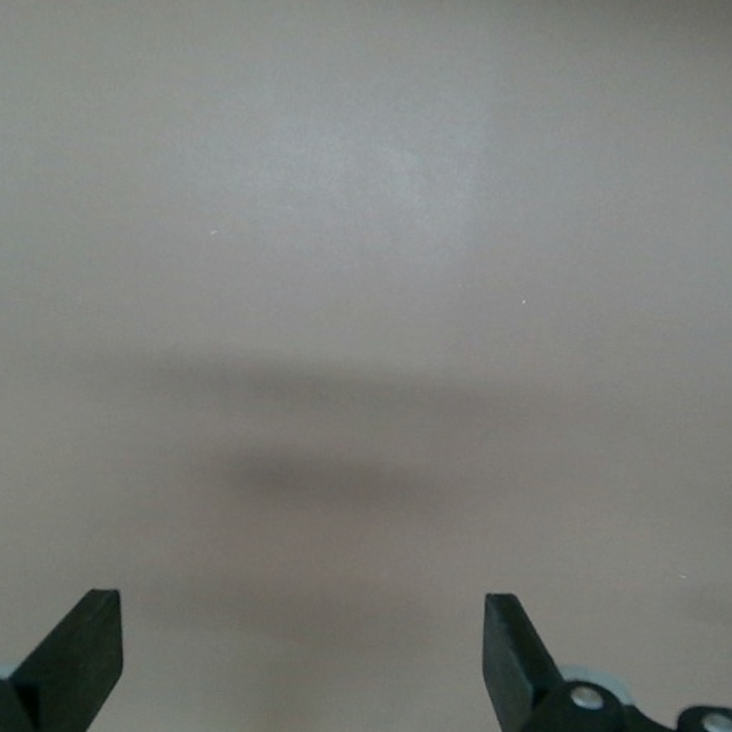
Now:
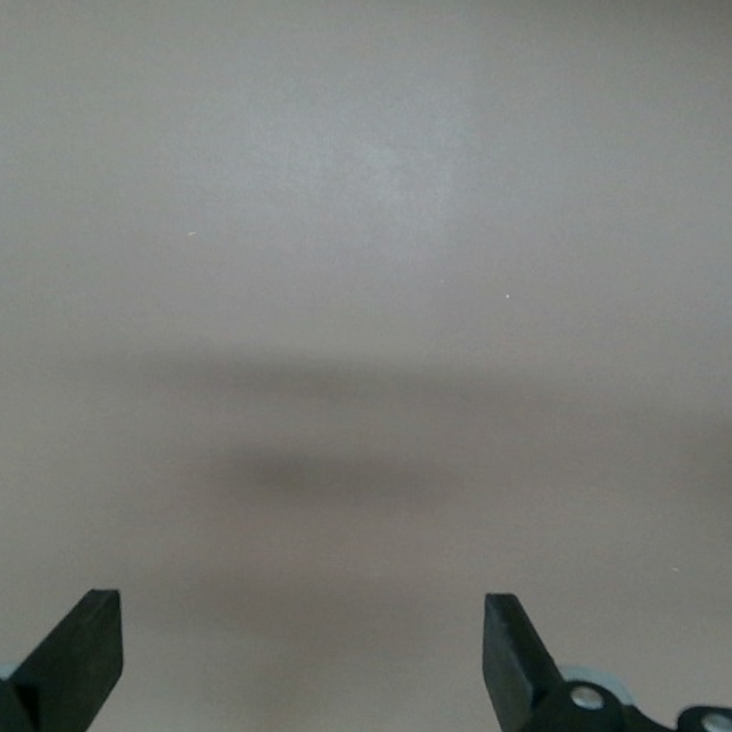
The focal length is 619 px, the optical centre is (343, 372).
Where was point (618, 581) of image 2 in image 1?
[625, 586]
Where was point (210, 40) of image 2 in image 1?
[237, 41]
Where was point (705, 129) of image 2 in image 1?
[723, 142]
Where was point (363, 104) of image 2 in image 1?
[386, 108]
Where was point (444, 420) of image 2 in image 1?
[458, 423]
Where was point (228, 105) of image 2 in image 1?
[252, 106]
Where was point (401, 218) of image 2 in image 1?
[421, 222]
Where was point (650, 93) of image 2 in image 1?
[669, 104]
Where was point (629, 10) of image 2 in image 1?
[651, 22]
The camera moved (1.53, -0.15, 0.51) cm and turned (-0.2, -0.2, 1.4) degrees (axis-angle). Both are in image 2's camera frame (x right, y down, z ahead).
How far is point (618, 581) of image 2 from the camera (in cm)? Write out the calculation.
In image 1: (625, 586)
Lens distortion: small
Without the rotation = (625, 586) rotated by (0.2, 0.2, -1.4) degrees = (632, 577)
Disparity in x = 632 - 618 = 14 px
Pixels from centre = 632 - 343 = 289 px
Depth = (focal length * move right - pixels from centre * move ahead) / disparity = (619 * 1.53 - 289 * 0.51) / 14 = (947.07 - 147.39) / 14 = 799.68 / 14 = 57.1 cm
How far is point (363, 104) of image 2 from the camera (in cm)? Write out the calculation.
In image 1: (386, 108)
Lens distortion: small
Without the rotation = (386, 108) rotated by (0.2, 0.2, -1.4) degrees = (382, 104)
Disparity in x = 382 - 363 = 19 px
Pixels from centre = 382 - 343 = 39 px
Depth = (focal length * move right - pixels from centre * move ahead) / disparity = (619 * 1.53 - 39 * 0.51) / 19 = (947.07 - 19.89) / 19 = 927.18 / 19 = 48.8 cm
